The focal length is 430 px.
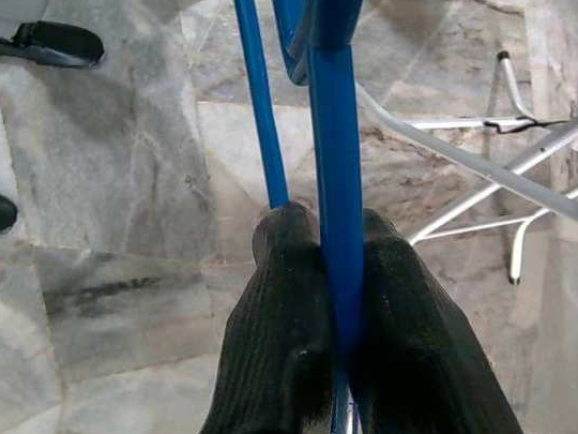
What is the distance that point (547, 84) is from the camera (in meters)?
1.162

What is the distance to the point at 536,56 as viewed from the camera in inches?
44.97

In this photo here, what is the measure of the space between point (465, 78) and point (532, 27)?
0.945ft

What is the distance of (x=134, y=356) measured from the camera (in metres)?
0.777

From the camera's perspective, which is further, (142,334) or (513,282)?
(513,282)

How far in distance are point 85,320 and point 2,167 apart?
28.1 centimetres

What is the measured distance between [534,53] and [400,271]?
4.346 ft

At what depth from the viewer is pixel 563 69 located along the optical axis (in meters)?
1.185

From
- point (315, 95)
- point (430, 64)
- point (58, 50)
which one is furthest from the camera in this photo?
point (430, 64)

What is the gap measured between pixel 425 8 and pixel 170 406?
3.320 feet

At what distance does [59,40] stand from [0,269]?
0.374 meters

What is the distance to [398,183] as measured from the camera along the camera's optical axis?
98.5cm

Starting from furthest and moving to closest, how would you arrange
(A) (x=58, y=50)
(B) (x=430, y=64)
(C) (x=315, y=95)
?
(B) (x=430, y=64) > (A) (x=58, y=50) > (C) (x=315, y=95)

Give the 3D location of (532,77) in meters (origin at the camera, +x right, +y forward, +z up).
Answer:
(0.649, 1.137, 0.371)

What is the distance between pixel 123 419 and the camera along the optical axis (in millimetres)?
776

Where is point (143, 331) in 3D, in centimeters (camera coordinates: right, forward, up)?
(-25.9, 78.2, -20.3)

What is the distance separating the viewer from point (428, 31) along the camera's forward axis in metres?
1.004

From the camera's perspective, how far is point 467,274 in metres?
1.067

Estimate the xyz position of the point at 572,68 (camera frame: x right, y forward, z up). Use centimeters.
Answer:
(79.7, 119.8, 41.9)

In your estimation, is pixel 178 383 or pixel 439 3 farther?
pixel 439 3

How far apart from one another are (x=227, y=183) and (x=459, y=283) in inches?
24.48

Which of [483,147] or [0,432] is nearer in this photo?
[0,432]

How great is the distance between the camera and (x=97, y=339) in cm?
75.4
